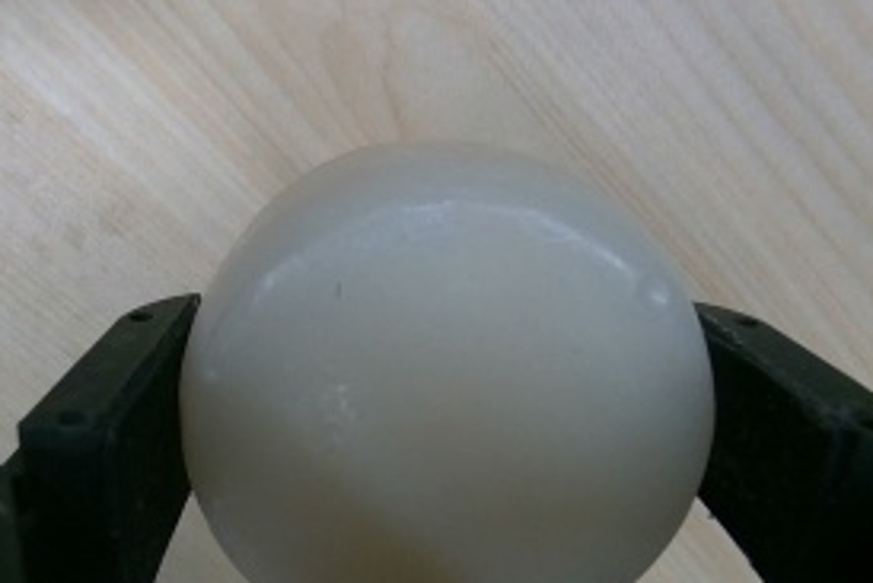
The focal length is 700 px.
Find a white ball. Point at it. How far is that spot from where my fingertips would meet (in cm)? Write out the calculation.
Where the fingertips would meet: pixel (426, 339), depth ≈ 11.2 cm
White ball: pixel (450, 403), depth ≈ 7.6 cm
Ahead = object depth − fingertip depth = 7.6 − 11.2 = -3.6 cm
Right of the fingertips ≈ 0.0 cm
Down from the fingertips ≈ 0.5 cm
Total distance = √(ahead² + right² + down²) = √((-3.6)² + 0.0² + 0.5²) = 3.6 cm
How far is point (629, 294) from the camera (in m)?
0.075
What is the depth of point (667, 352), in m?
0.077
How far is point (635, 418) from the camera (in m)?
0.078
